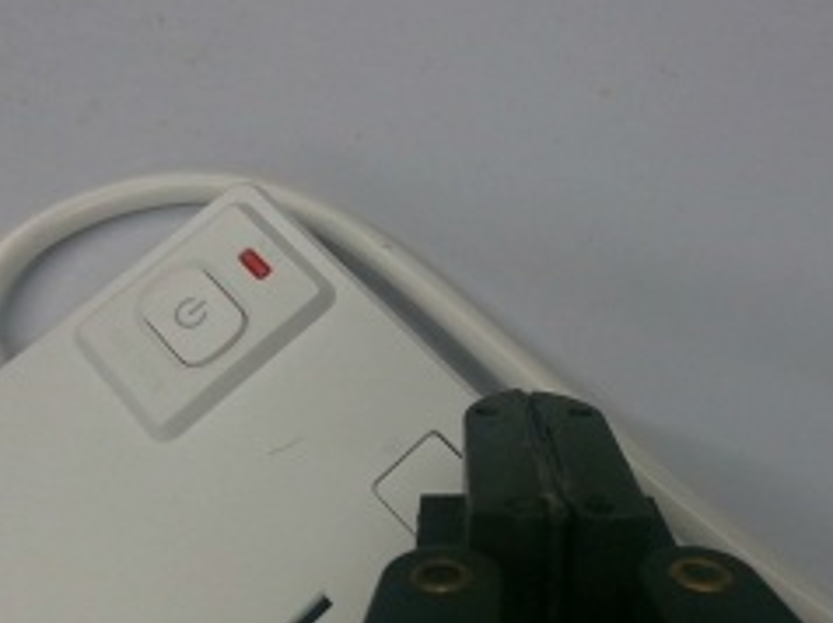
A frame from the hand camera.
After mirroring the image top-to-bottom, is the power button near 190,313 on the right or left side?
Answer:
left
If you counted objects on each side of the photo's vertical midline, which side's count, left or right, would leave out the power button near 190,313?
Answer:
right
